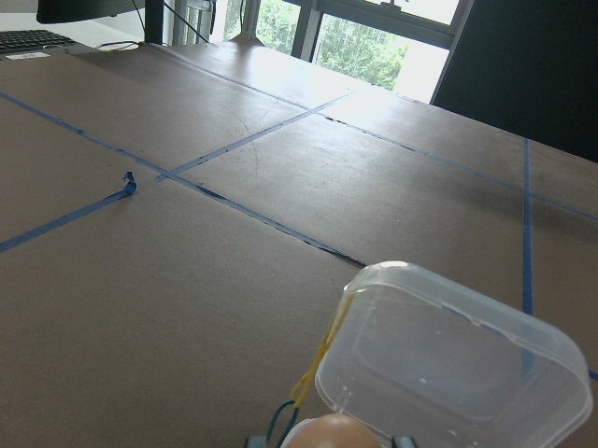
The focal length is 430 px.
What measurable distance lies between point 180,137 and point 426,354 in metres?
0.45

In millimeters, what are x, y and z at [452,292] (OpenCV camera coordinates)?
(63, 27, 180)

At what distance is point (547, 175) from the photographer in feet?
2.73

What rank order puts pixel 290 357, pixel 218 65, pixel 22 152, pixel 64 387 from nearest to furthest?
pixel 64 387
pixel 290 357
pixel 22 152
pixel 218 65

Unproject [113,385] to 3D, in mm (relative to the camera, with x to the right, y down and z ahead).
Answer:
(-112, 96, 262)

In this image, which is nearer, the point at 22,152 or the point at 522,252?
the point at 22,152

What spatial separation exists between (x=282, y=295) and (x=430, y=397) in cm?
14.4

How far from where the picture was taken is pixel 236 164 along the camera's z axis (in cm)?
55.5

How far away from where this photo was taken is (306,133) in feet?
2.35

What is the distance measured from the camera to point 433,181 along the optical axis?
2.204ft

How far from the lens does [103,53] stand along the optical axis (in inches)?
32.60

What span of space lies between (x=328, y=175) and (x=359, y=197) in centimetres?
6.0

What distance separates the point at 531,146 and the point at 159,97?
81.5cm

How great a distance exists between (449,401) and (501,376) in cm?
4.5

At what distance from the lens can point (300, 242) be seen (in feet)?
1.45

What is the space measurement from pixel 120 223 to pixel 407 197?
374 millimetres

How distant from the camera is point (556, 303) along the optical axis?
45.7cm

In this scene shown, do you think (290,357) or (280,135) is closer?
(290,357)

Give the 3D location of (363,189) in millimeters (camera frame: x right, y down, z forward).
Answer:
(86, -51, 587)

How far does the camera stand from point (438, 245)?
504 mm

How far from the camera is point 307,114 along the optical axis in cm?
80.7

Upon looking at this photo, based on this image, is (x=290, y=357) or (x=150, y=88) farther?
(x=150, y=88)

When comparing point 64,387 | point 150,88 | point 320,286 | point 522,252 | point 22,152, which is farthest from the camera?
point 150,88
